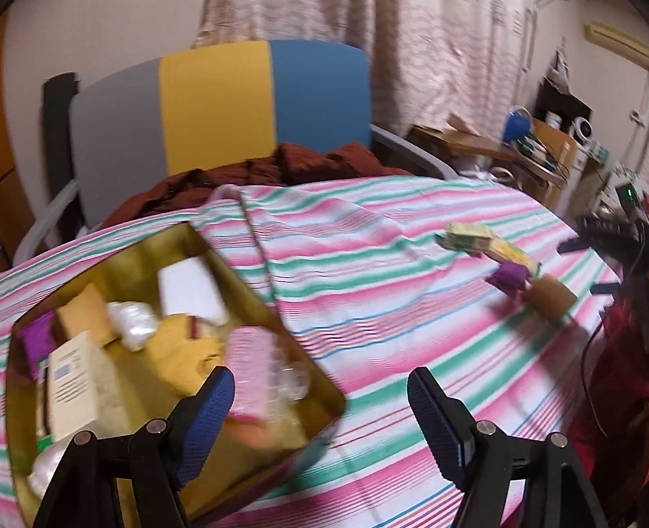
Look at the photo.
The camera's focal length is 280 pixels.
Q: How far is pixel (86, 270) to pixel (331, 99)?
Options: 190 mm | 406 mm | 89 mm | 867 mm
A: 867 mm
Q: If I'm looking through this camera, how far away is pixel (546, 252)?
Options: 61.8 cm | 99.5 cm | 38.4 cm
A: 38.4 cm
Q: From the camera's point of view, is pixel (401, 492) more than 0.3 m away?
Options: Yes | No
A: No
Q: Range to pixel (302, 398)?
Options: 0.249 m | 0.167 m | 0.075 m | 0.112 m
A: 0.167 m
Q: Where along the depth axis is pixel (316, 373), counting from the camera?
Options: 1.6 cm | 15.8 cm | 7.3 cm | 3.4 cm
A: 15.8 cm
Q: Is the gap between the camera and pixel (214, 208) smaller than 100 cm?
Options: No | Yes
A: Yes
